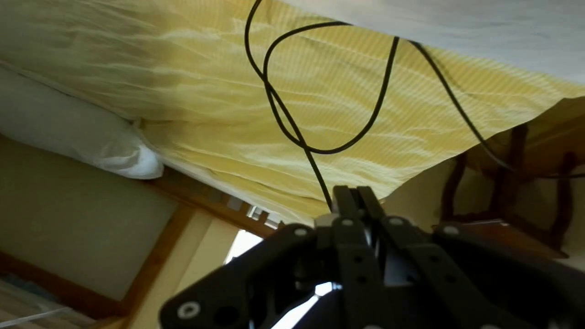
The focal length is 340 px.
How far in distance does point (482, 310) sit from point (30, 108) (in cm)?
130.3

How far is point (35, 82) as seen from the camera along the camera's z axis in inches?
40.67

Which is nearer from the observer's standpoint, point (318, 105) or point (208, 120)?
point (318, 105)

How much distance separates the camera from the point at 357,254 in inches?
3.95

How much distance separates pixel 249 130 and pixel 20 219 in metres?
1.064

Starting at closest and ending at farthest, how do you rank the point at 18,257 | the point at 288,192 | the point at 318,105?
the point at 318,105 < the point at 288,192 < the point at 18,257

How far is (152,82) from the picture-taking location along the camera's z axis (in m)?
0.764

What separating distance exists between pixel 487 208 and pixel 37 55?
165.0 cm

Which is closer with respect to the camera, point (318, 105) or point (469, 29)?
point (469, 29)

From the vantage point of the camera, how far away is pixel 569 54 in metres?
0.156

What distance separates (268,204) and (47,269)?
0.884m

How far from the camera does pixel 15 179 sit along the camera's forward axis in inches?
49.57

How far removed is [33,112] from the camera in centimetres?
103.8

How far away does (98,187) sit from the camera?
4.352 feet

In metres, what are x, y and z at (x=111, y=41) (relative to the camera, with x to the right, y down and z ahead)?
(-0.373, -0.256, 0.684)

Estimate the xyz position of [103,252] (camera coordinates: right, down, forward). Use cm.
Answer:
(-72.9, 32.8, 127.9)

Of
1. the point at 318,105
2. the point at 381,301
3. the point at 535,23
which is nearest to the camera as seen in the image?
the point at 381,301

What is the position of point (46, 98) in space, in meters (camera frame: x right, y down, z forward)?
(-0.760, -0.211, 1.027)

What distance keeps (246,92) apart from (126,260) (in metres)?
0.997

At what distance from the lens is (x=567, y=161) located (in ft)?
4.837

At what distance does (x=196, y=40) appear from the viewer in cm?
56.6

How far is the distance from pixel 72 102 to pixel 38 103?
10.1 cm

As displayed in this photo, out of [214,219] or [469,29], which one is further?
[214,219]
